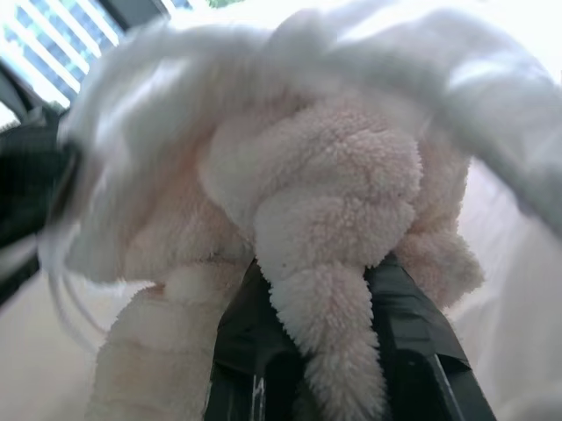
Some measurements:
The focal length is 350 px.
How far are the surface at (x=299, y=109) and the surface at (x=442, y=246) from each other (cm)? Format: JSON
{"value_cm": 4.9}
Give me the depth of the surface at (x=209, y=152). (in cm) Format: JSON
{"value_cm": 7.9}
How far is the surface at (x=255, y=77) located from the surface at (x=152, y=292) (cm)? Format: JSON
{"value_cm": 6.6}
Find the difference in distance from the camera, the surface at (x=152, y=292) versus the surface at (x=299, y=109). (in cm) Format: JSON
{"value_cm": 2.8}
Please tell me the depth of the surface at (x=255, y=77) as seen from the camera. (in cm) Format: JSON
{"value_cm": 7.0}
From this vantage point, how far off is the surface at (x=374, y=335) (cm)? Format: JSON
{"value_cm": 5.6}
